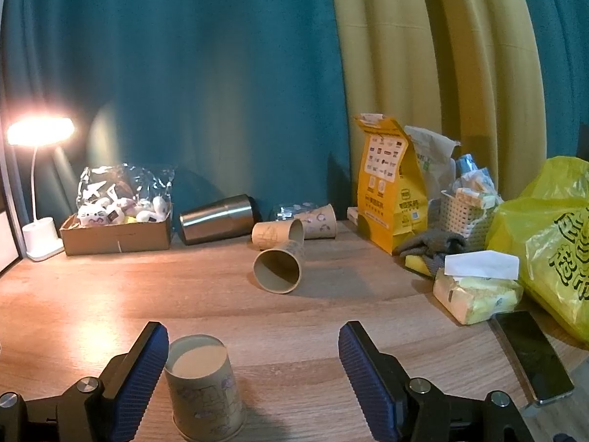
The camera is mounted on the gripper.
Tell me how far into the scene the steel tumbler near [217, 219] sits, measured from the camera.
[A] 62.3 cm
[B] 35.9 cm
[A]
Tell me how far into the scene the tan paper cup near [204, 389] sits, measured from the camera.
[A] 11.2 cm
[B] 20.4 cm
[B]
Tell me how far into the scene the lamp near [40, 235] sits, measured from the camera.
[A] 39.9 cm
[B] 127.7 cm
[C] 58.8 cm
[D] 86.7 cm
[C]
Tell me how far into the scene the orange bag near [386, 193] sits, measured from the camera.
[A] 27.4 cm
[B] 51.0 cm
[B]
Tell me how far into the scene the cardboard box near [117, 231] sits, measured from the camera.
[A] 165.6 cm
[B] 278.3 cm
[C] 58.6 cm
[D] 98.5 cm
[C]
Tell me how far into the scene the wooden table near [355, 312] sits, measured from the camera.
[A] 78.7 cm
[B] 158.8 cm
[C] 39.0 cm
[C]
